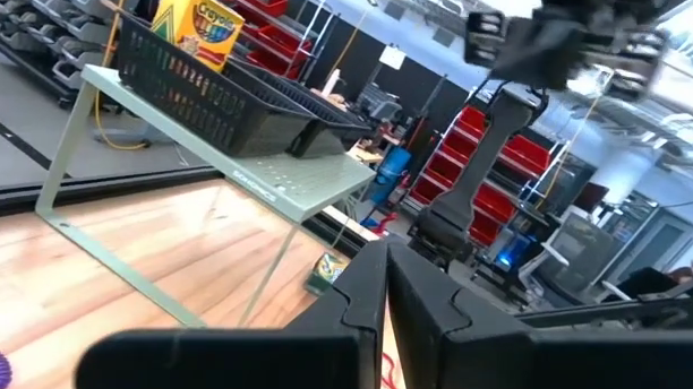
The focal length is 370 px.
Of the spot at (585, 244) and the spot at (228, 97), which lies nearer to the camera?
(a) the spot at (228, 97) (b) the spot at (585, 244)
(a) the spot at (228, 97)
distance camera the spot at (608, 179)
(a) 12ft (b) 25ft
(a) 12ft
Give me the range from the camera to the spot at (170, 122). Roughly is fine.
1ft
